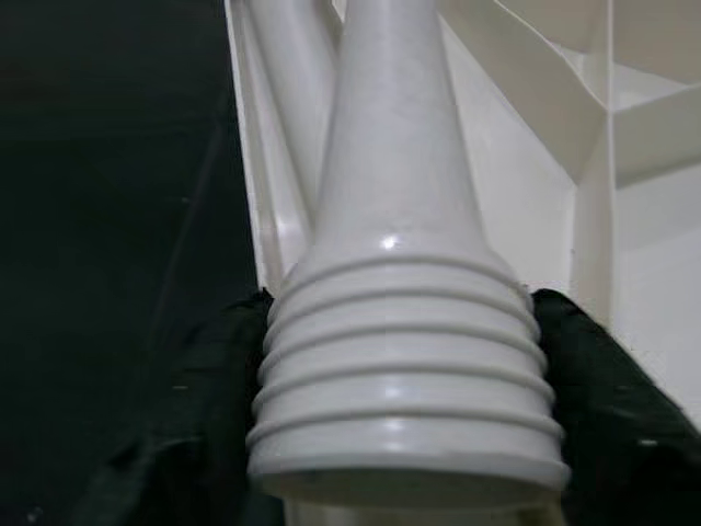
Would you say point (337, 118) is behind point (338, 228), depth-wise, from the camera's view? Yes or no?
yes
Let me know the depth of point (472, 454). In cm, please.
5.5
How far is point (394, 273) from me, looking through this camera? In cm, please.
6.6
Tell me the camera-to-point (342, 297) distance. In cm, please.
6.6
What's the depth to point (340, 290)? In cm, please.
6.7
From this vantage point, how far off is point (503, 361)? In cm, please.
6.4
